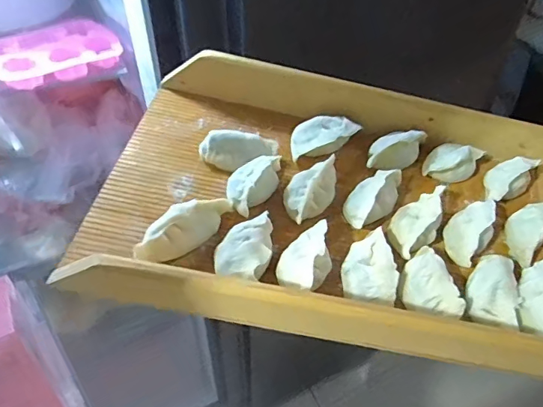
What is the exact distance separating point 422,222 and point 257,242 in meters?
0.12

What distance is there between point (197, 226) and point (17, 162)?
501 mm

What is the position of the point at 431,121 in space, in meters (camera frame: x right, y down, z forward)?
(0.133, -0.069, 0.368)

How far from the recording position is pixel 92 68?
2.267 ft

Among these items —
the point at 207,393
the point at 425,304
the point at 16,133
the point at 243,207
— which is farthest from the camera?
the point at 207,393

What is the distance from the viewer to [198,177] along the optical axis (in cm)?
36.7

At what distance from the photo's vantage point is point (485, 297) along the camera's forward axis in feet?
0.95

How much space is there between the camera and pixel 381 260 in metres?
0.30

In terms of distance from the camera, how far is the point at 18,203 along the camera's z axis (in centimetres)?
74.1

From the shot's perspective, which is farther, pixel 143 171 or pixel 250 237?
pixel 143 171

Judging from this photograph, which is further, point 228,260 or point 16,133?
point 16,133

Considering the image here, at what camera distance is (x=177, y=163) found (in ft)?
1.23

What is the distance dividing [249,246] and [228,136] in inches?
3.81

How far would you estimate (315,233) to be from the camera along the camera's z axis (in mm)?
307

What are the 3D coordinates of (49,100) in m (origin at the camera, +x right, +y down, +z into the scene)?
(-0.338, -0.160, 0.810)

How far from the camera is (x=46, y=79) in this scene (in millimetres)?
666

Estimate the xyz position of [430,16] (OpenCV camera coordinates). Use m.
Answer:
(0.268, -0.315, 0.749)

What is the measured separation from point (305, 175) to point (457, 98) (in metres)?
0.58

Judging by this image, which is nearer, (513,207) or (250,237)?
(250,237)

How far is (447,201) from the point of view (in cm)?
35.9

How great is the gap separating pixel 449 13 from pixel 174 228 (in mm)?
632

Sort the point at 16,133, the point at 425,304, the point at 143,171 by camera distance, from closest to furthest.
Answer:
the point at 425,304
the point at 143,171
the point at 16,133
